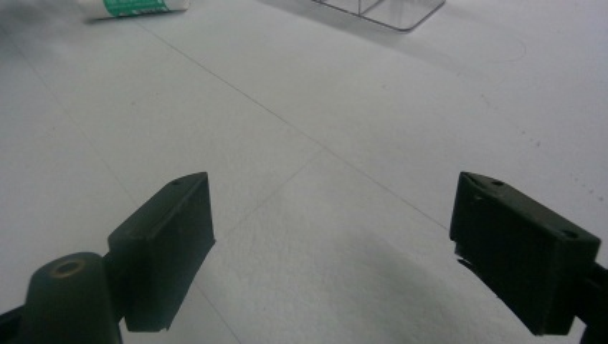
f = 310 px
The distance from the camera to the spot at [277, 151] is 6.9 in.
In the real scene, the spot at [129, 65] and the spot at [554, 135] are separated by 11.4 in, point to point.
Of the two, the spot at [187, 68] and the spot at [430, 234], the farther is the spot at [187, 68].
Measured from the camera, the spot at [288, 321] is 4.9 in away.
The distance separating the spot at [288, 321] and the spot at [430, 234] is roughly 2.8 in.
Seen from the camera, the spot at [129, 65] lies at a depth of 9.7 in.
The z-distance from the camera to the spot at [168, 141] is 7.5 in.
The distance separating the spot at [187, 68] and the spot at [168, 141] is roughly 2.9 in.
